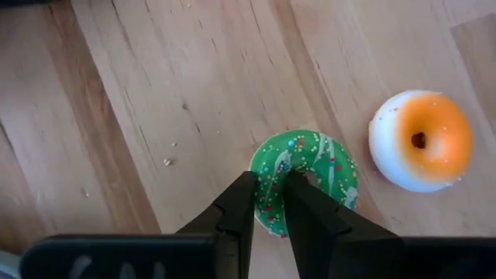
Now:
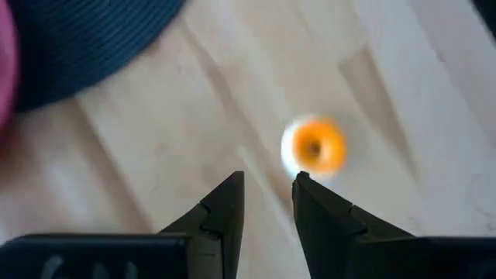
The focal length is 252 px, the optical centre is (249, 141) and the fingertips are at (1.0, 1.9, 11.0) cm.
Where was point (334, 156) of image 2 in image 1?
[456, 155]
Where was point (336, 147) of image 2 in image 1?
[462, 142]
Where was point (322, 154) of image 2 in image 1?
[434, 149]
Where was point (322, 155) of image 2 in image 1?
[434, 150]
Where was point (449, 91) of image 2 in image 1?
out of view
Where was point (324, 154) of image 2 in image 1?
[437, 149]
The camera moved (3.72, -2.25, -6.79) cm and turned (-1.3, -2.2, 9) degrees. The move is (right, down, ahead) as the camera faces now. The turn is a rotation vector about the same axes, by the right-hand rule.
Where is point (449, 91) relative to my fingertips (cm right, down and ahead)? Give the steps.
Same point in image 1: out of view, so can't triangulate
Depth by eye ≈ 19.5 cm
Right of the camera ≈ 15.7 cm
Down from the camera ≈ -3.9 cm
Offset = (right, down, depth) - fingertips = (15.7, -3.9, 19.5) - (1.0, 1.9, 11.0) = (14.7, -5.8, 8.5) cm
Between the fingers? no
